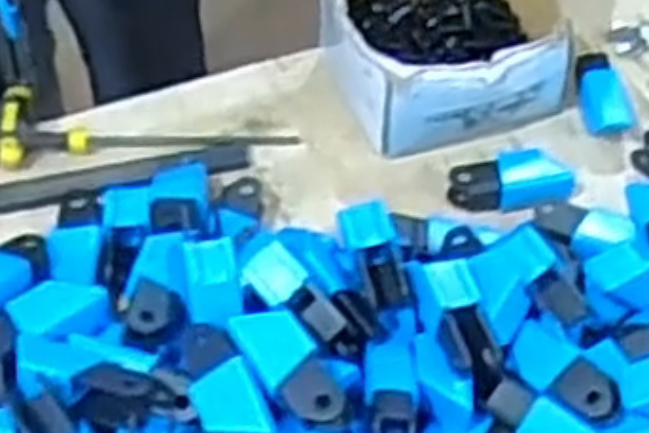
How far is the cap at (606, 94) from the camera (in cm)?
93.2
